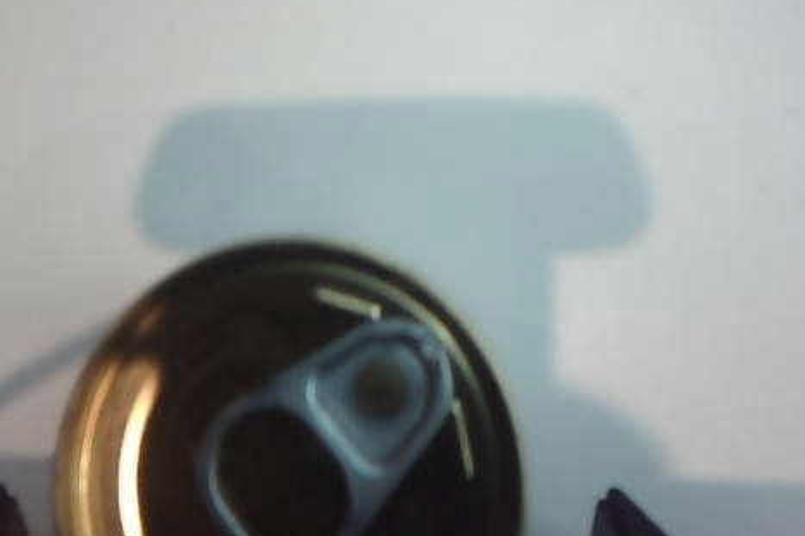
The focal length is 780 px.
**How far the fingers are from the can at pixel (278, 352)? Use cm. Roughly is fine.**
2 cm.

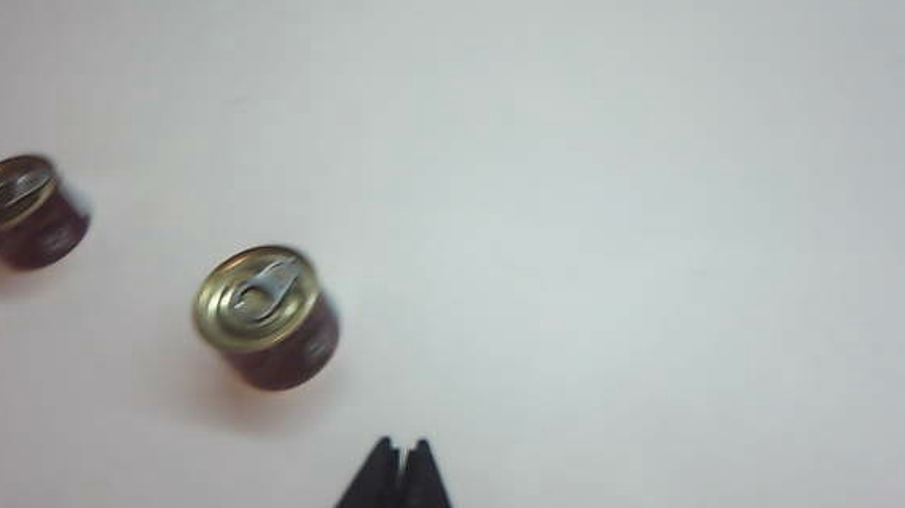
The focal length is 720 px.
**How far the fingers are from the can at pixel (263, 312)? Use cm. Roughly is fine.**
22 cm.

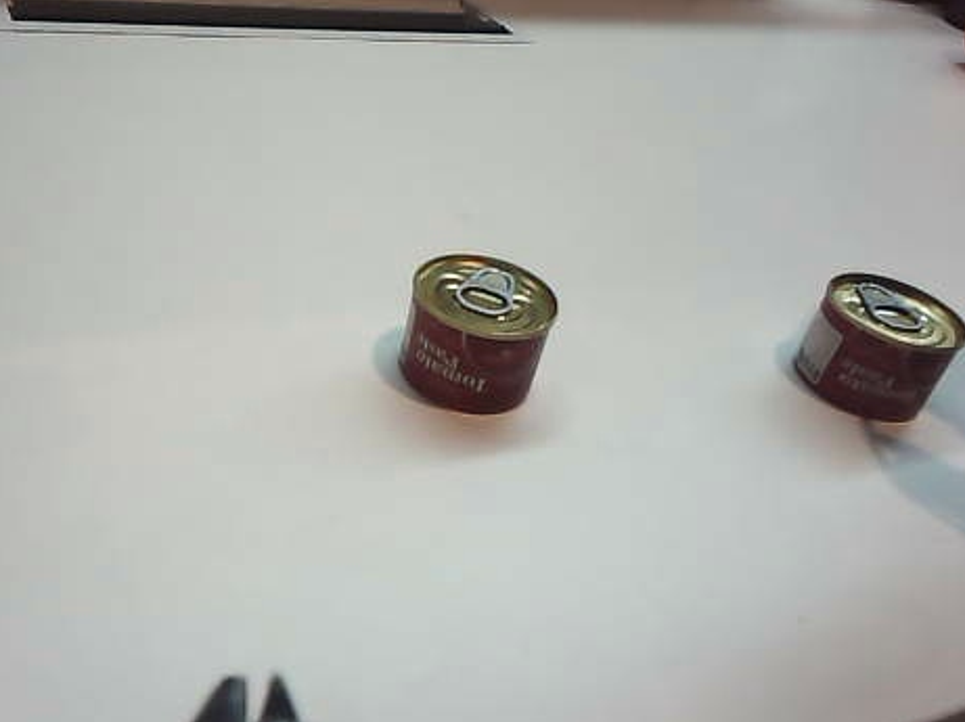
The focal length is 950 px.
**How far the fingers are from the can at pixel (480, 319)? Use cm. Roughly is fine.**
25 cm.

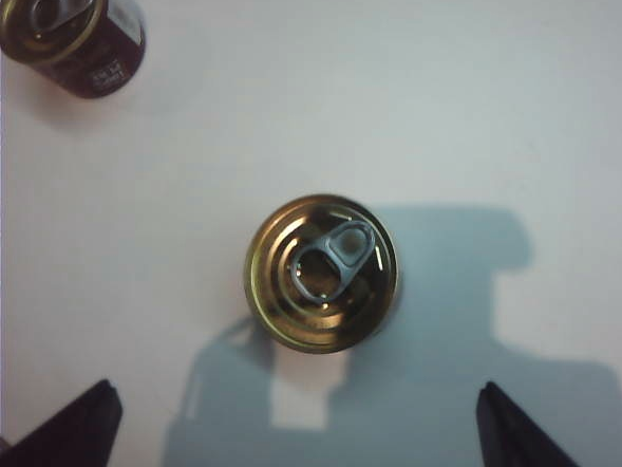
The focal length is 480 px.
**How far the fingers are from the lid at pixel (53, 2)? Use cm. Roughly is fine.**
22 cm.

